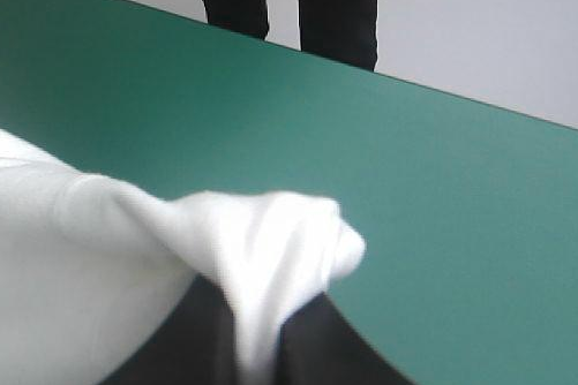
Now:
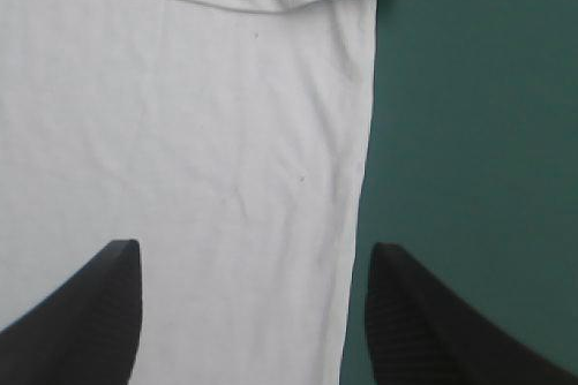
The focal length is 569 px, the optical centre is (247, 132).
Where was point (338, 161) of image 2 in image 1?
out of view
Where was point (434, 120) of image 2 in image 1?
out of view
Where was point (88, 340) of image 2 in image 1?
on the gripper
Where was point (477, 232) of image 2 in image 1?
out of view
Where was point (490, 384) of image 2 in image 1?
on the gripper
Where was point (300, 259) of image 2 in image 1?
out of view
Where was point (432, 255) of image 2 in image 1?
out of view
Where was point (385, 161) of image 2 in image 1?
out of view
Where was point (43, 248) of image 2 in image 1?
out of view
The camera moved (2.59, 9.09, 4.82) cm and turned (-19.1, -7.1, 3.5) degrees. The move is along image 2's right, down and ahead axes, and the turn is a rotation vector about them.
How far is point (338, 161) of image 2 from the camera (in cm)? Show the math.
In image 1: out of view, so can't triangulate
Estimated depth ≈ 37.3 cm
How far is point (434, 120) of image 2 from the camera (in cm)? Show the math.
In image 1: out of view, so can't triangulate
Estimated depth ≈ 38.0 cm
